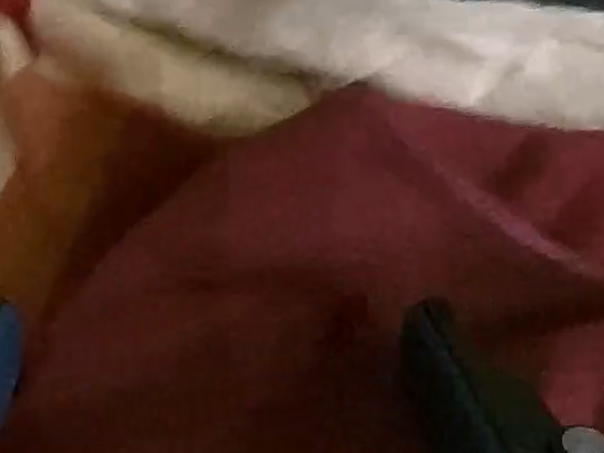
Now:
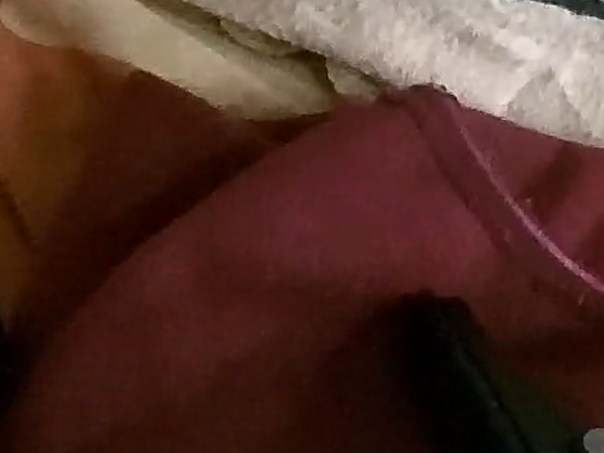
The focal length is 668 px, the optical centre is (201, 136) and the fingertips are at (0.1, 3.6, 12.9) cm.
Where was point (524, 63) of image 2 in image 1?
[490, 58]
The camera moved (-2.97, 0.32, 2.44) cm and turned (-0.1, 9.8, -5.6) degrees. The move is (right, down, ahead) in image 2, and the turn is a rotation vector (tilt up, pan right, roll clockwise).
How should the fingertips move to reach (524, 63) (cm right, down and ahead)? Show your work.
In image 1: (490, 58)
Lens distortion: large, but it mostly cancels out here
Without the rotation = (490, 58) rotated by (0.1, -9.8, 5.6) degrees = (369, 83)
Disparity in x = 369 - 524 = -155 px
Pixels from centre = 369 - 201 = 168 px
Depth = (focal length * move right - pixels from centre * move ahead) / disparity = (668 * (-2.97) - 168 * 2.44) / (-155) = (-1983.96 - 409.92) / (-155) = -2393.88 / (-155) = 15.4 cm
Right of the camera: about 8.2 cm
Down from the camera: about -1.8 cm
From the fingertips = (right, down, depth) - fingertips = (8.2, -1.8, 15.4) - (0.1, 3.6, 12.9) = (8.1, -5.4, 2.5) cm
Between the fingers? no
